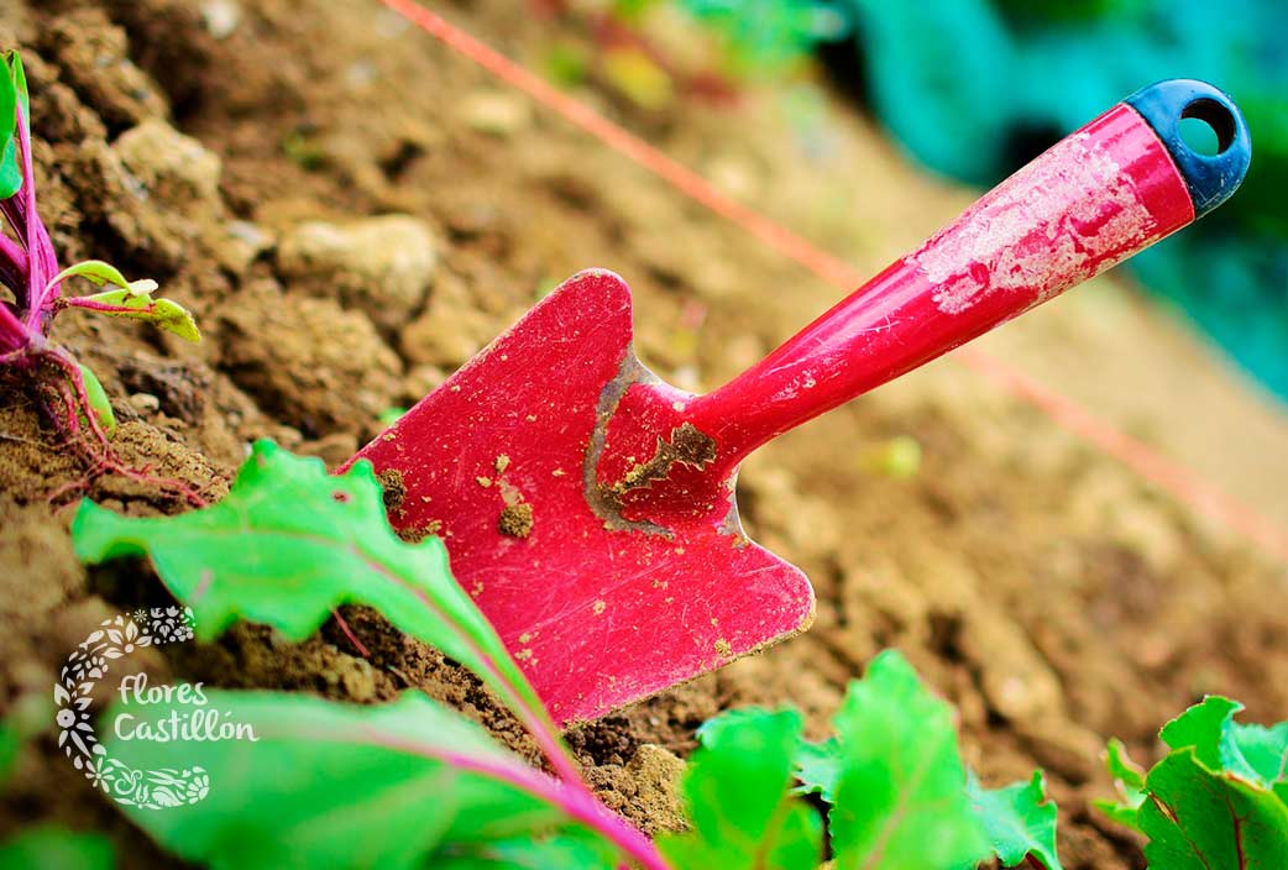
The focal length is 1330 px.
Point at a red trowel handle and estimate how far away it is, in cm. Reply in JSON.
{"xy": [994, 261], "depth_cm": 27.4}
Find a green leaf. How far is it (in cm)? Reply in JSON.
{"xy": [304, 560], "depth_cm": 22.8}
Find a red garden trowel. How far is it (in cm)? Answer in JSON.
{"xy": [658, 461], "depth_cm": 30.4}
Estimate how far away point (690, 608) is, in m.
0.29
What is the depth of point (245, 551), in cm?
22.7
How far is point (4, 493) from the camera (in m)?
0.25
